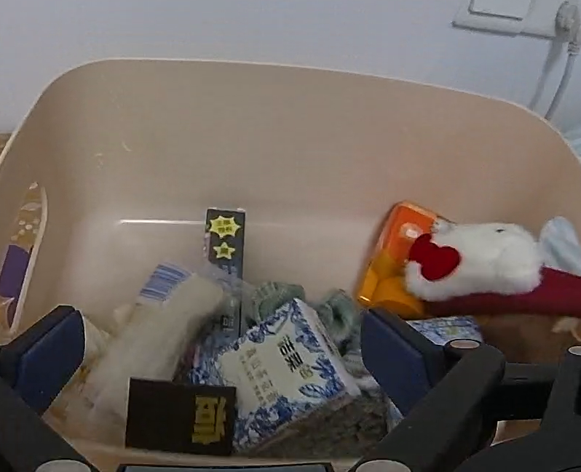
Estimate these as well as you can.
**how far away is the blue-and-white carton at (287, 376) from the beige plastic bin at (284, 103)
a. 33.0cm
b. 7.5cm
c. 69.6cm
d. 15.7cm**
d

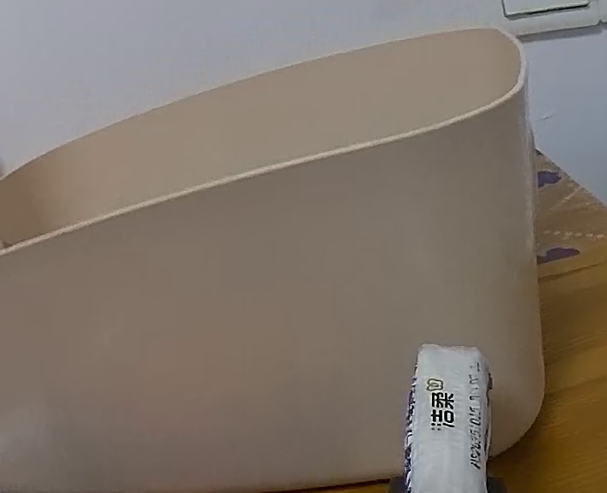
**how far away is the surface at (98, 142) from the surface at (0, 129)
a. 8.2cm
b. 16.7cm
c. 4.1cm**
b

